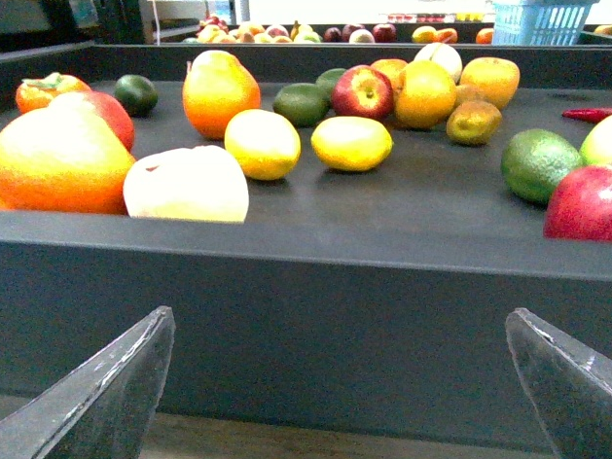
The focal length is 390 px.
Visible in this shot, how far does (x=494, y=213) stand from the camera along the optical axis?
0.32 m

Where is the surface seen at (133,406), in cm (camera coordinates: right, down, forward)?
(-3.6, 3.7, 8.0)

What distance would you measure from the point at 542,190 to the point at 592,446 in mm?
287

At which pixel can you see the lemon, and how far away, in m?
(262, 143), 0.352 m

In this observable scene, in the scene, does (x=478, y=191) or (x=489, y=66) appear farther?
(x=489, y=66)

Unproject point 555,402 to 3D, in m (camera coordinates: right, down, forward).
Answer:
(0.054, 0.038, 0.083)

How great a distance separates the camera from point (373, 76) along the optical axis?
1.632ft

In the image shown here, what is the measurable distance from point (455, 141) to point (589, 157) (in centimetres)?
15.0

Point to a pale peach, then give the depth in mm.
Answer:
(187, 185), 225 mm

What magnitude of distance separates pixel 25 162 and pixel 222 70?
11.05 inches

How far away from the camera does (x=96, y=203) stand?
0.768ft

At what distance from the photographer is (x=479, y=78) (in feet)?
1.84

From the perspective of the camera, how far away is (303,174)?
1.285ft

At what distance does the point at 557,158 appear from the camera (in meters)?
0.31

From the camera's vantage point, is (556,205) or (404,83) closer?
(556,205)

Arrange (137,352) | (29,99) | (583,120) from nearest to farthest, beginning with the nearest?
(137,352), (29,99), (583,120)

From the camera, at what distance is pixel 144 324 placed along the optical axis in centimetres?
8.7

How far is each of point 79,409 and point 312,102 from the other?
18.94 inches

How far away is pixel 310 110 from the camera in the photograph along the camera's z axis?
1.646 feet
